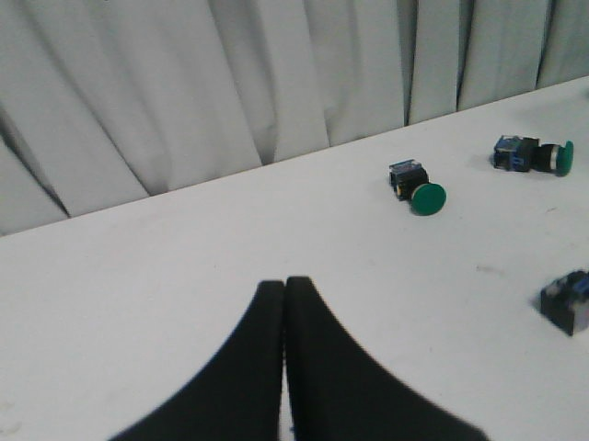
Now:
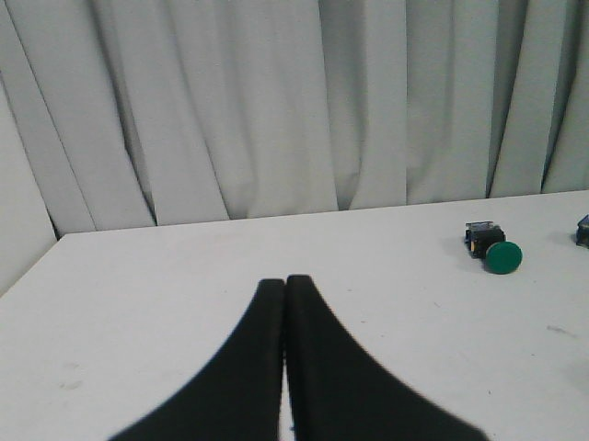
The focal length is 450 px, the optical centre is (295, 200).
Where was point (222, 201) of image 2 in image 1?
[136, 179]
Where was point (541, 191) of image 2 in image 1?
[457, 108]
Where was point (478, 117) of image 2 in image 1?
[387, 46]
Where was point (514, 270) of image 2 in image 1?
[440, 209]
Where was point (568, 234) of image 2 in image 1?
[486, 156]
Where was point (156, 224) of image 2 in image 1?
[69, 216]
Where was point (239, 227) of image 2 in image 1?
[161, 203]
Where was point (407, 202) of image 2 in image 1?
[330, 144]
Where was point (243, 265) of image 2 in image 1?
[172, 251]
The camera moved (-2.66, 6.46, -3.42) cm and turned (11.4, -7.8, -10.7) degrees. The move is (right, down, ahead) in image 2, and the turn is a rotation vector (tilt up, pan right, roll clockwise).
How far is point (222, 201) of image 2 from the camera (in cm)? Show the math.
Same point in image 1: (136, 179)
Lens distortion: small
Without the rotation = (136, 179) rotated by (-11.4, 7.8, 10.7) degrees = (200, 245)
Shift in y = 245 - 201 = 44 px
Pixels from centre = 245 - 200 = 45 px
Depth = (focal length × move down - pixels from centre × move ahead) / shift = (450 × 6.46 - 45 × (-3.42)) / 44 = (2907 - (-153.9)) / 44 = 3060.9 / 44 = 69.6 cm
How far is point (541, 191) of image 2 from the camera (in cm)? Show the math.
Same point in image 1: (457, 108)
Lens distortion: small
Without the rotation = (457, 108) rotated by (-11.4, 7.8, 10.7) degrees = (534, 234)
Shift in y = 234 - 191 = 43 px
Pixels from centre = 234 - 200 = 34 px
Depth = (focal length × move down - pixels from centre × move ahead) / shift = (450 × 6.46 - 34 × (-3.42)) / 43 = (2907 - (-116.28)) / 43 = 3023.28 / 43 = 70.3 cm
